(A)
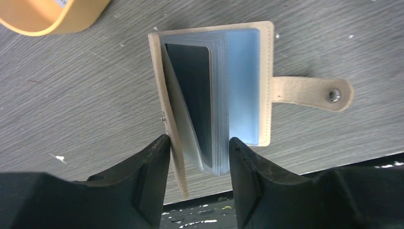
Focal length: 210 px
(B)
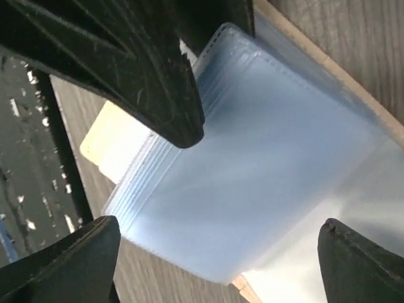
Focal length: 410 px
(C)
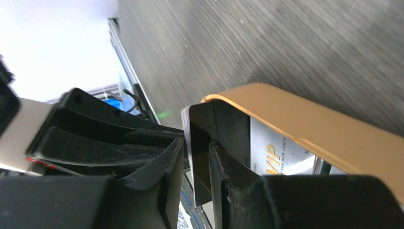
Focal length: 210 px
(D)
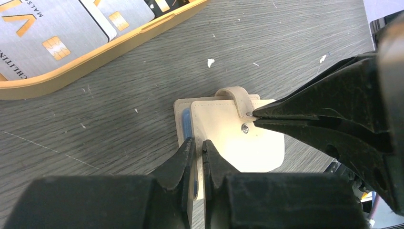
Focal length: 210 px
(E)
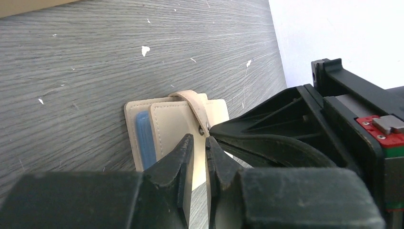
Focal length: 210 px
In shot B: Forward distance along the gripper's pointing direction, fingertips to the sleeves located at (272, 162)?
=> 1.1 centimetres
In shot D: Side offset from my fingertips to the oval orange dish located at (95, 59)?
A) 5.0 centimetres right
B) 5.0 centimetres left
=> B)
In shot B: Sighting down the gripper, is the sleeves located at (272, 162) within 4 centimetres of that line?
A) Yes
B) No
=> A)
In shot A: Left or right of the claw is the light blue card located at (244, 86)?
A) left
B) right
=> B)
